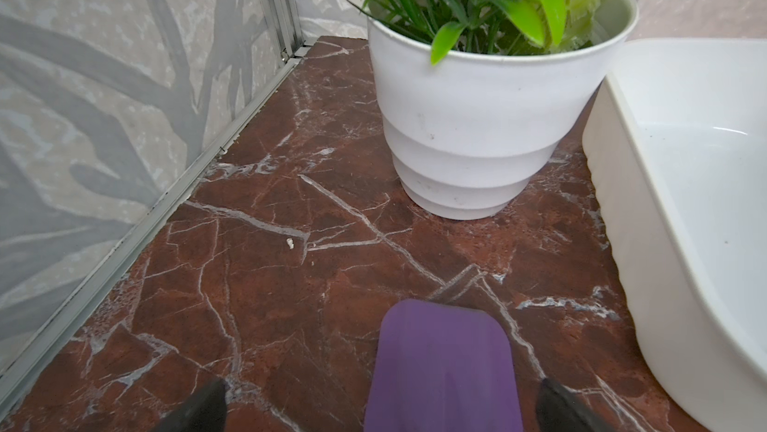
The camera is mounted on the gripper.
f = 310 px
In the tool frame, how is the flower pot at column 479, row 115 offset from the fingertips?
Right by 4.6 centimeters, up by 6.4 centimeters and forward by 8.2 centimeters.

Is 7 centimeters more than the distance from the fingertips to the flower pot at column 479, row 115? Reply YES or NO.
NO.

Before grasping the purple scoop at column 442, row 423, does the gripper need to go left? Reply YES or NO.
NO.

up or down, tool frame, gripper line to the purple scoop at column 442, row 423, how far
Down by 4.0 centimeters.

